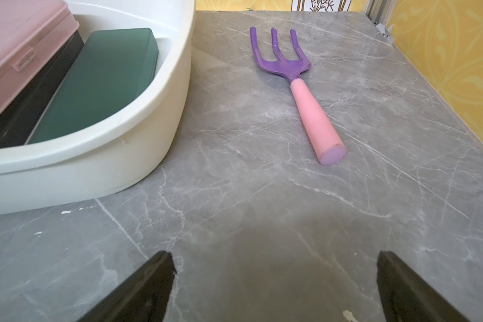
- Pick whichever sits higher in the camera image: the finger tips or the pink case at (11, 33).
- In the camera image, the pink case at (11, 33) appears higher than the finger tips.
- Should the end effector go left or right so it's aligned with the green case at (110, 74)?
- Easy: left.
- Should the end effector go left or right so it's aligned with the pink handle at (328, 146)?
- Easy: right.
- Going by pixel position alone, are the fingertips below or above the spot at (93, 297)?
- The fingertips appear above the spot at (93, 297) in the shot.
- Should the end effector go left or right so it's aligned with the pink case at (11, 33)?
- Easy: left.
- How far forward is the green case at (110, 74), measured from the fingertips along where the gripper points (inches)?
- 6.2 inches more.
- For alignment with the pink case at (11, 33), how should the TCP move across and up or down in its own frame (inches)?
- It's 9.2 inches left and 3.1 inches up in the gripper's frame.
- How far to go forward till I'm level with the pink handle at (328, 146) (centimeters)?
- Approx. 10.6 centimeters.
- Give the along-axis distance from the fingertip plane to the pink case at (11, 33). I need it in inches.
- 5.9 inches forward.
